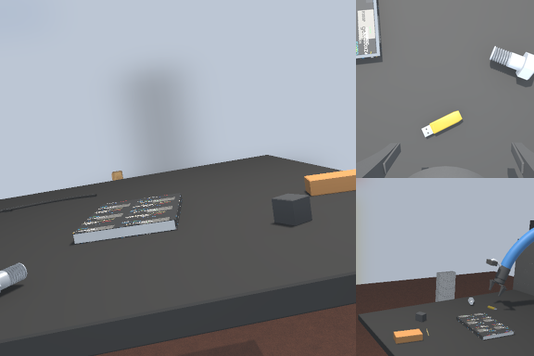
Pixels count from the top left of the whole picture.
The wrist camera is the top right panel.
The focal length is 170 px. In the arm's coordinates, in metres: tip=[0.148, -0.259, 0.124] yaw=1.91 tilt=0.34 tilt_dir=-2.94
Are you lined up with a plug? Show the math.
Plug: pixel (442, 123)
Spot straight below the gripper: (456, 134)
Error right in the picture ≈ -0.018 m
Error up in the picture ≈ 0.014 m
Picture right, in the arm's axes = (cos(yaw), sin(yaw)) = (cos(1.91), sin(1.91)) = (-0.333, 0.943)
Picture up, in the arm's axes = (-sin(yaw), cos(yaw)) = (-0.943, -0.333)
Move = error right × picture right + error up × picture up = -0.018 × (-0.333, 0.943) + 0.014 × (-0.943, -0.333) = (-0.007, -0.022) m
Target = tip + move = (0.148, -0.259) + (-0.007, -0.022) = (0.141, -0.281) m
Length of the move = √((-0.007)² + (-0.022)²) = 0.023 m
Lined up (within 0.02 m)? 0.023 ≥ 0.02, so no
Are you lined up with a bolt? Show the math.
Bolt: pixel (516, 62)
Spot straight below the gripper: (456, 134)
Error right in the picture ≈ 0.076 m
Error up in the picture ≈ 0.092 m
Picture right, in the arm's axes = (cos(yaw), sin(yaw)) = (cos(1.91), sin(1.91)) = (-0.333, 0.943)
Picture up, in the arm's axes = (-sin(yaw), cos(yaw)) = (-0.943, -0.333)
Move = error right × picture right + error up × picture up = 0.076 × (-0.333, 0.943) + 0.092 × (-0.943, -0.333) = (-0.112, 0.041) m
Target = tip + move = (0.148, -0.259) + (-0.112, 0.041) = (0.036, -0.218) m
Length of the move = √((-0.112)² + 0.041²) = 0.119 m
Lined up (within 0.02 m)? 0.119 ≥ 0.02, so no
